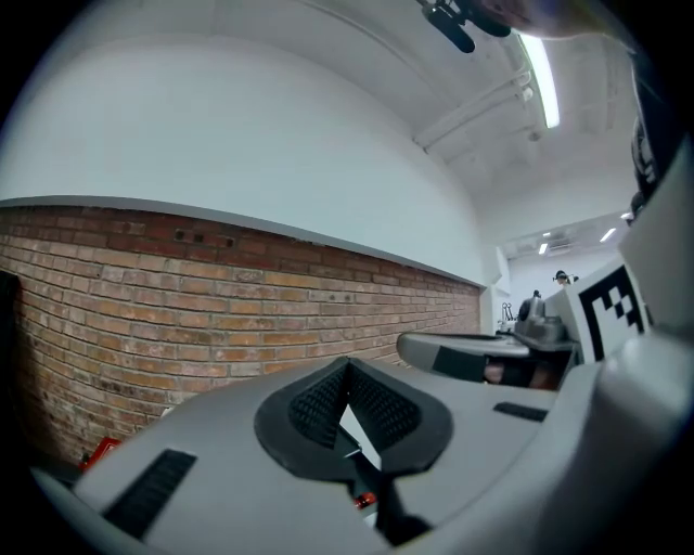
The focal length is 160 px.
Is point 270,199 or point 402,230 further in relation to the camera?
point 402,230

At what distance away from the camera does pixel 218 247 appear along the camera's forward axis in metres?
0.506

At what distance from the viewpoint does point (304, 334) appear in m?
0.646

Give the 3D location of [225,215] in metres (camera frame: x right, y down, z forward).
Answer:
(-0.395, -0.201, 0.437)

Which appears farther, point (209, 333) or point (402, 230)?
point (402, 230)

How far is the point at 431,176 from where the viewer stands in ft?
4.547

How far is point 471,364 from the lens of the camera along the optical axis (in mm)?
82

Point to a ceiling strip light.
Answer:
(538, 67)

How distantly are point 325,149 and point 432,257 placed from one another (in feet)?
3.072

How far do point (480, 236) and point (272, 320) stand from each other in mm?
3235

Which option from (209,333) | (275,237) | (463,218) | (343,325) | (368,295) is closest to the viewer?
(209,333)

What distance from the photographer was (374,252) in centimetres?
79.9

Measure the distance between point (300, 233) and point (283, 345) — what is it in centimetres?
44.0

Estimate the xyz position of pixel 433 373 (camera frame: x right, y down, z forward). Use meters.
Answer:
(0.064, 0.072, 0.104)

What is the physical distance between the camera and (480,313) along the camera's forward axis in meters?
2.154

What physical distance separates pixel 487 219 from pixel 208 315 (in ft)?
12.008

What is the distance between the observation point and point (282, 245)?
2.125 feet

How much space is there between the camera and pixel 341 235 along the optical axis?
64.9 centimetres
